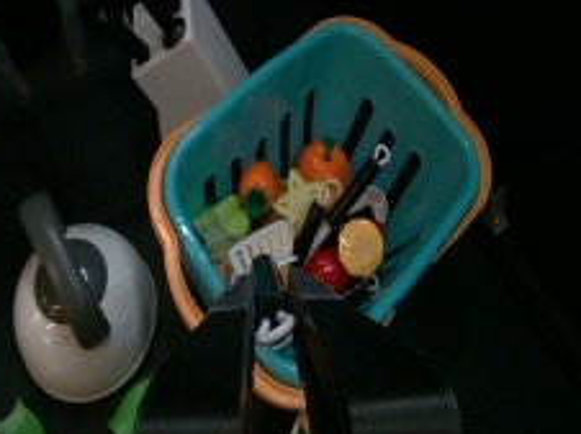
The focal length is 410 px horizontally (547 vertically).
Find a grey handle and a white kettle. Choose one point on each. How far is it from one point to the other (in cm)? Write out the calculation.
Grey handle: at (44, 229), depth ~ 27.6 cm
White kettle: at (86, 304), depth ~ 28.6 cm
Offset in the image plane ~ 4.6 cm
Depth offset = 28.6 - 27.6 = 1.0 cm
Distance = sqrt(offset in the image plane**2 + depth offset**2) = sqrt(4.6**2 + 1.0**2) = 4.7 cm
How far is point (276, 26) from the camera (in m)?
0.566
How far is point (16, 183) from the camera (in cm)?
43.9
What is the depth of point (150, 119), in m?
0.491
